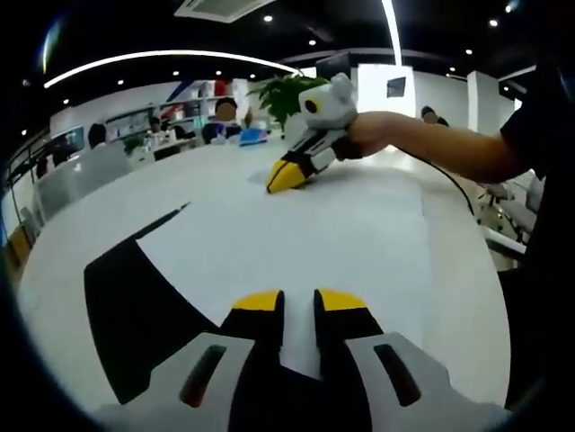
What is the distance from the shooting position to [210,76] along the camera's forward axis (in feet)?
13.949

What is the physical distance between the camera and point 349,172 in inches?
13.90

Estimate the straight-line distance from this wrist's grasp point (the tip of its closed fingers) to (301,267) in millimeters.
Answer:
25

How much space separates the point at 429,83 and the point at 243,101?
5790mm

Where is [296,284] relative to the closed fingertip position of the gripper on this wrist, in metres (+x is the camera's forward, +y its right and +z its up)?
(0.008, 0.003, -0.003)

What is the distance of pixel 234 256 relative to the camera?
162 millimetres

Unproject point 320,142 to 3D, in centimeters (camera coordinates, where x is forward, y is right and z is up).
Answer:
(25.4, 3.4, 9.6)

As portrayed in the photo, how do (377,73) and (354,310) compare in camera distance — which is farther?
(377,73)

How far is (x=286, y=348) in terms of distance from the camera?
0.088 meters

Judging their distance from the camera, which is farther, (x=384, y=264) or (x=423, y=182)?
(x=423, y=182)

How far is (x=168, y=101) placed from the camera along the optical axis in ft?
11.649

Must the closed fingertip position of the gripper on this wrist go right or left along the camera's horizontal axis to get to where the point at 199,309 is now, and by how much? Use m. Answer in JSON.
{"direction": "left", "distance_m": 0.066}

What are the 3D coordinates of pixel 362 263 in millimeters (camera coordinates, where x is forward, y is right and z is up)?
(147, 55, -43)

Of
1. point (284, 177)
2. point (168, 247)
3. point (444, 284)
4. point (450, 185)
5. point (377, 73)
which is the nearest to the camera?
point (444, 284)

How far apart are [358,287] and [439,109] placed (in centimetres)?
583.6

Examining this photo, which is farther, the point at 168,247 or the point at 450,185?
the point at 450,185

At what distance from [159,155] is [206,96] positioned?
3.041 m

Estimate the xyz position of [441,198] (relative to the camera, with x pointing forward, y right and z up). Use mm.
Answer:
(251, 245, 22)

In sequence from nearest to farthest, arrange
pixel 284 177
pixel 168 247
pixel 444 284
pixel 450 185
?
1. pixel 444 284
2. pixel 168 247
3. pixel 284 177
4. pixel 450 185

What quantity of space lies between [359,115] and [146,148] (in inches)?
114.38

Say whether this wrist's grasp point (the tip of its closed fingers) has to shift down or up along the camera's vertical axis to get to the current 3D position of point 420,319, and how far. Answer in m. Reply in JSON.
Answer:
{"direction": "down", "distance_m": 0.022}

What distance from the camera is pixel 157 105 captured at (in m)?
3.285

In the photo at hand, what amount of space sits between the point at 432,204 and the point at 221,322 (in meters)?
0.298

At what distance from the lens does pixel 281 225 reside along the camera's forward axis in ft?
0.671

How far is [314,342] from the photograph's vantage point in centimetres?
9.1

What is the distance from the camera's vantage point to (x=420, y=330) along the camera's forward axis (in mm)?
84

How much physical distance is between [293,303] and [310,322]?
19 mm
